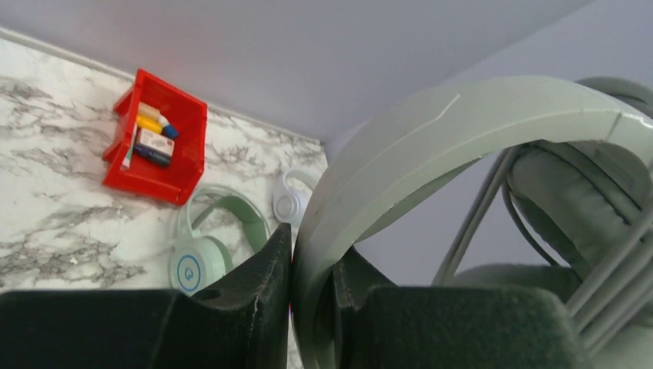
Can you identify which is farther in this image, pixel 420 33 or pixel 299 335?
pixel 420 33

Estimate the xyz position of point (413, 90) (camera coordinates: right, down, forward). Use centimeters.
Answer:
(21.5, -25.2, 85.5)

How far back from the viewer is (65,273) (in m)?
0.405

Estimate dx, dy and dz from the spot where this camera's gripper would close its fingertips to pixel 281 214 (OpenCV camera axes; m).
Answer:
(-0.097, 0.037, 0.574)

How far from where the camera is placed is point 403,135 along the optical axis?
3.93 inches

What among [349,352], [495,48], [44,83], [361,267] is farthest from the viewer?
[495,48]

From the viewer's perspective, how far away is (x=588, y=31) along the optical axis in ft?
2.218

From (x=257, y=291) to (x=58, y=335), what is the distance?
0.045 meters

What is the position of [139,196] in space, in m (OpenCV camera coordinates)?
(-0.295, 0.013, 0.513)

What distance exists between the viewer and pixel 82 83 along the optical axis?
504 millimetres

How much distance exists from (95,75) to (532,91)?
628 mm

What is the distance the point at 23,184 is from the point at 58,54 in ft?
0.707

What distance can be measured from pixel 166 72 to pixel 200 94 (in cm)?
9.1

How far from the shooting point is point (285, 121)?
2.816 feet

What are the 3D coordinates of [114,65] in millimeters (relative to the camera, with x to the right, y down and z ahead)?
(-361, -206, 553)

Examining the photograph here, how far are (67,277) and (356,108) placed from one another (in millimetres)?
694

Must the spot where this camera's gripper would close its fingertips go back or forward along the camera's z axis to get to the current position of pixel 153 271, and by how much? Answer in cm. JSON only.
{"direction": "forward", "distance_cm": 34.1}

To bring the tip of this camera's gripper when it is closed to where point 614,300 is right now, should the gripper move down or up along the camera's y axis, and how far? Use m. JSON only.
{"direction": "down", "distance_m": 0.024}

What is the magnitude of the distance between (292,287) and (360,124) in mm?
905

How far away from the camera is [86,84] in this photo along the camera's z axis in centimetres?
50.9

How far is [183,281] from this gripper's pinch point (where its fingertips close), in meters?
0.411

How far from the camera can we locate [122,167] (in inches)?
19.30

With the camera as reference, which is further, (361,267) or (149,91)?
(149,91)

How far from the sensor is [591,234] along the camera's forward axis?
0.136m

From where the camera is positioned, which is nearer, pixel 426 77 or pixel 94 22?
pixel 94 22

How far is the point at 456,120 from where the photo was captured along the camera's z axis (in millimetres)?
95

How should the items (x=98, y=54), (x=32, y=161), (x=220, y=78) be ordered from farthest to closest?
(x=220, y=78) > (x=98, y=54) > (x=32, y=161)
